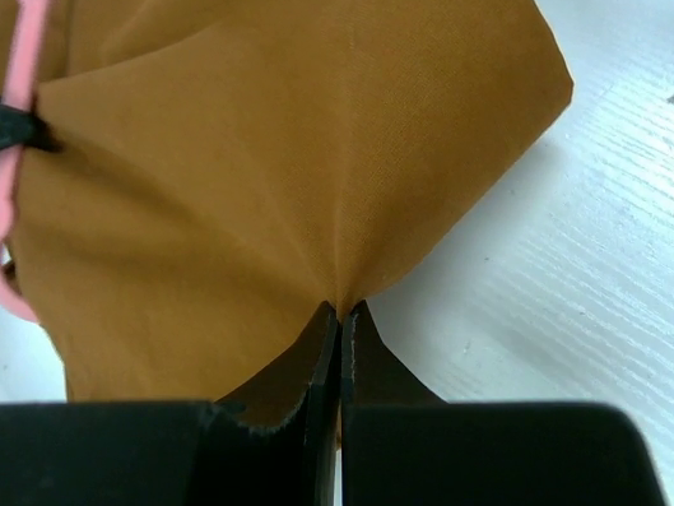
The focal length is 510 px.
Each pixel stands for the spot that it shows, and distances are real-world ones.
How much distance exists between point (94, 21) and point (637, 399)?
12.04 inches

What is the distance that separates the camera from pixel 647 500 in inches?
1.14

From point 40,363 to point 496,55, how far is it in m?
0.335

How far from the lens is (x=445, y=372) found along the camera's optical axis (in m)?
0.209

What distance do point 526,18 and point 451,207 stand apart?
2.33 inches

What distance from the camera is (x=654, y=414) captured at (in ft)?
0.567

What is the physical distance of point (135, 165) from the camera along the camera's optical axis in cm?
22.5

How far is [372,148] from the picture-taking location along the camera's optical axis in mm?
146

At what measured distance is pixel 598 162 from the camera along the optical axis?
18.2 cm

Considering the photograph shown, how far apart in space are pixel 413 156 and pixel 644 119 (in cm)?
9.7

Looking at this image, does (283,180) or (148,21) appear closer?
(283,180)

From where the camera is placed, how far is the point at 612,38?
0.180m

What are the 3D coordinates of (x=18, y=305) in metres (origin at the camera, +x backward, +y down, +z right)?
(-0.277, 0.028, -0.171)

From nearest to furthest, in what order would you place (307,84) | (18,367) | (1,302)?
1. (307,84)
2. (1,302)
3. (18,367)

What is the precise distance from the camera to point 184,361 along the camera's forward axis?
20.7 centimetres

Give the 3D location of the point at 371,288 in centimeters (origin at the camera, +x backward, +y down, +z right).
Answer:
(-14.4, 1.0, 1.0)

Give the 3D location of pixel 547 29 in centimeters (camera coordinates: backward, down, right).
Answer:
(-14.6, -6.7, 6.3)

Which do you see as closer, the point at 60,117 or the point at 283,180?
the point at 283,180

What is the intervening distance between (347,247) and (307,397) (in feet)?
0.221

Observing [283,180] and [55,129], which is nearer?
[283,180]

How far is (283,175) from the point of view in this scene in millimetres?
178

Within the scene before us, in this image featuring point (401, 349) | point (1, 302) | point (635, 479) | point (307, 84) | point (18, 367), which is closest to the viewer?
point (635, 479)
